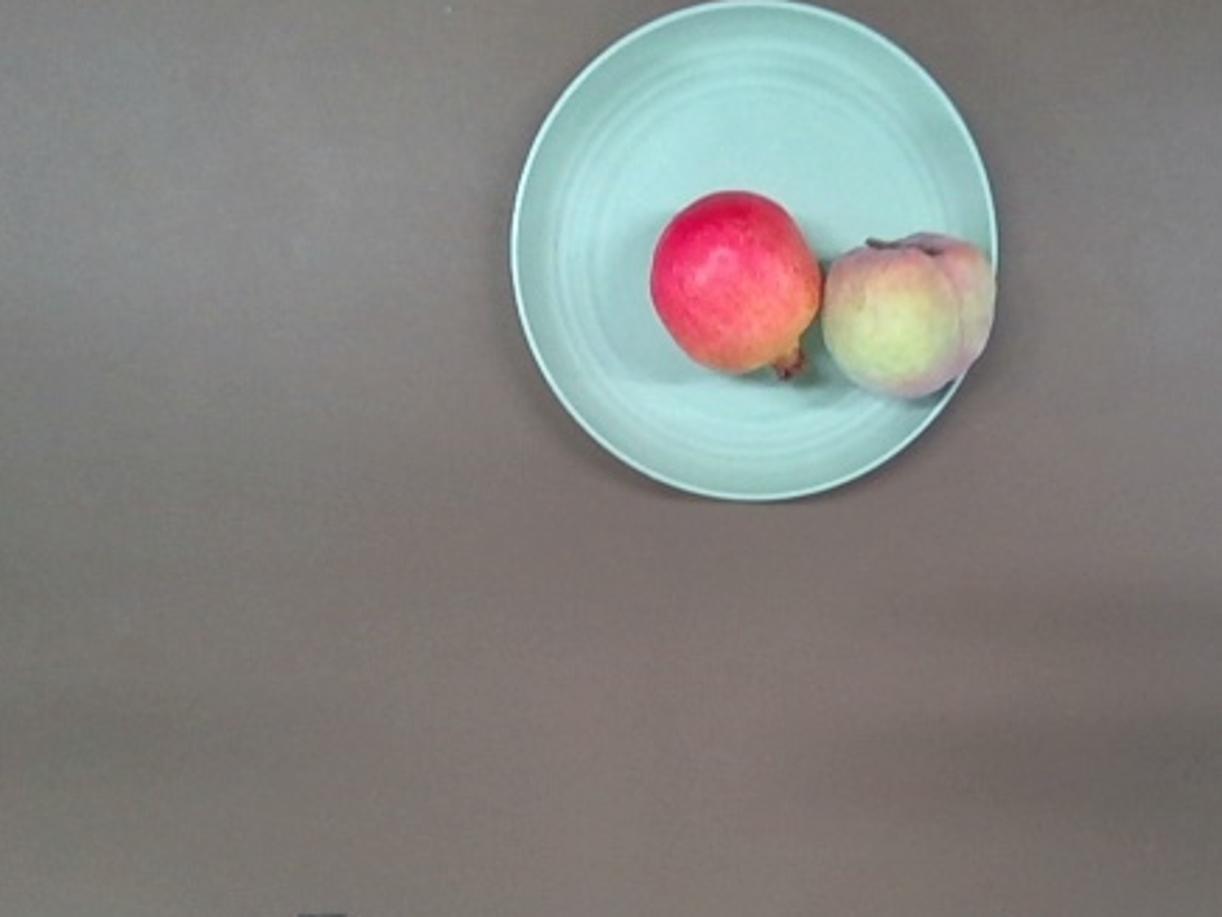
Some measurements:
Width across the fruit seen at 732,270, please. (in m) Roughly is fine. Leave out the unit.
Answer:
0.07
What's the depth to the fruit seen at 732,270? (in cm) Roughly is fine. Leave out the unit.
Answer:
46
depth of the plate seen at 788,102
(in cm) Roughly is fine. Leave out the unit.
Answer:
51
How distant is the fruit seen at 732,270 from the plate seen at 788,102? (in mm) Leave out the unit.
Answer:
105
